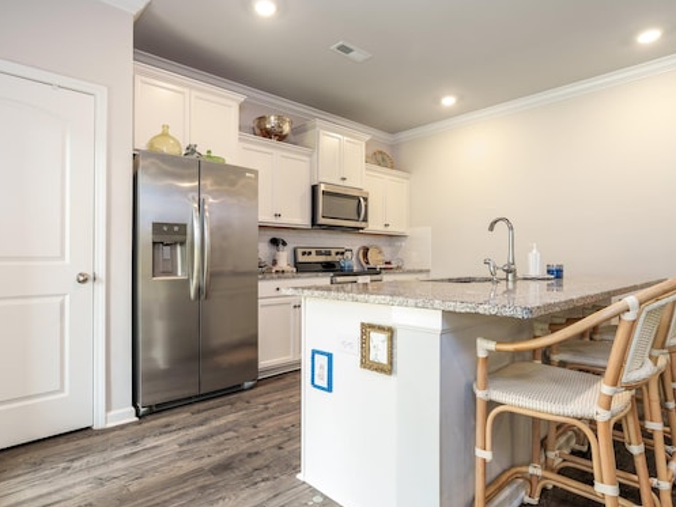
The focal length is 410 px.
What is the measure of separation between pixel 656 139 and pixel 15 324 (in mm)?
4758

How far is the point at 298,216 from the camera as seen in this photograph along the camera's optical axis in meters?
4.08

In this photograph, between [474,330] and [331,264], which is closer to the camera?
[474,330]

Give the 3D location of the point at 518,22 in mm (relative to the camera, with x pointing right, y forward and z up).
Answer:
(1224, 2841, 1571)

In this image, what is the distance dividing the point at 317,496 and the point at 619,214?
3.48 metres

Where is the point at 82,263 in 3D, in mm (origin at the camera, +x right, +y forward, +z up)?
(-1504, 2336, -56)

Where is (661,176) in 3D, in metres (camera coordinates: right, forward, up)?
(2.65, 3.46, 0.63)

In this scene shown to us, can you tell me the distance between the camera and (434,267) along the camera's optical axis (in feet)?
16.4

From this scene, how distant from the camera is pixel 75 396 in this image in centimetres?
232

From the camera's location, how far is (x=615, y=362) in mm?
1145

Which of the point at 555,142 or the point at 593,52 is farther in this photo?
the point at 555,142

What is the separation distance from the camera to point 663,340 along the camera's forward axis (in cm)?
158

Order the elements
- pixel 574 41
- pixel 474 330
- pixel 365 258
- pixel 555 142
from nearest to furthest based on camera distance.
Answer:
pixel 474 330 < pixel 574 41 < pixel 555 142 < pixel 365 258

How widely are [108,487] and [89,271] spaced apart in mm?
1198

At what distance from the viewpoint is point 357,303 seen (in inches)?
63.4

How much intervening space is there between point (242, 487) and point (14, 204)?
1.87 meters

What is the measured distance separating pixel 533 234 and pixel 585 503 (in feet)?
9.44

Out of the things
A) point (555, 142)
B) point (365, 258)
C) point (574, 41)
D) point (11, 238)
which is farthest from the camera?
point (365, 258)

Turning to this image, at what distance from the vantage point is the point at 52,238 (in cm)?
224

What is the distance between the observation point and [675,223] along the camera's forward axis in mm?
3399

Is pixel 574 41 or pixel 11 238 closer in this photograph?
pixel 11 238

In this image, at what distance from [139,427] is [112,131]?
1818 millimetres

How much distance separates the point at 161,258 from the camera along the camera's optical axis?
8.87 ft
